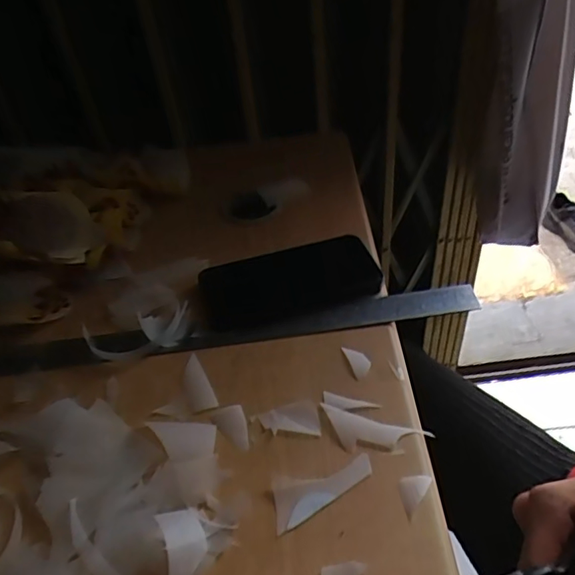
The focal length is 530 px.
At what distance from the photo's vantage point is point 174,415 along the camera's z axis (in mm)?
382

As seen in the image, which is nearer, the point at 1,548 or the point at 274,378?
the point at 1,548

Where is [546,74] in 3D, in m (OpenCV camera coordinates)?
(0.323, -0.265, 0.658)

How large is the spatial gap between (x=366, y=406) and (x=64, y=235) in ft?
1.016

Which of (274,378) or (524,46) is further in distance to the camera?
(524,46)

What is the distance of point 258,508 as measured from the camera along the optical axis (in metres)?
0.328

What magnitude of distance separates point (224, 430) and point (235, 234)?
0.235 meters

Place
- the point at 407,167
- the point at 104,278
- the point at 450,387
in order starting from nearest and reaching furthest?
1. the point at 104,278
2. the point at 450,387
3. the point at 407,167

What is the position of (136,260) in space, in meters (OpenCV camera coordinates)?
(-0.147, -0.026, 0.516)

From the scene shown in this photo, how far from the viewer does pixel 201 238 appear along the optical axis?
0.549 metres

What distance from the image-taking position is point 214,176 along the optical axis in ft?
1.969

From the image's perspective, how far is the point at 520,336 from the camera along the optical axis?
136.5 centimetres

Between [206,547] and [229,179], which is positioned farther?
[229,179]

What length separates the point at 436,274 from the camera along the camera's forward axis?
3.322 ft

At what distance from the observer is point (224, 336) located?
0.428 meters

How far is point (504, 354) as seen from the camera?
4.360ft

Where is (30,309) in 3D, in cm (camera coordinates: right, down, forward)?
(-21.8, 1.9, 44.6)

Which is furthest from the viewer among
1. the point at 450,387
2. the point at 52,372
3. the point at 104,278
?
the point at 450,387

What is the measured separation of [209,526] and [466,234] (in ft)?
2.575

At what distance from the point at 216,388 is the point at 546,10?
56.7cm

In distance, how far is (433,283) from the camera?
1.018m

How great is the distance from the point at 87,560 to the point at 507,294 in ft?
4.546

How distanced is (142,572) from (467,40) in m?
0.792
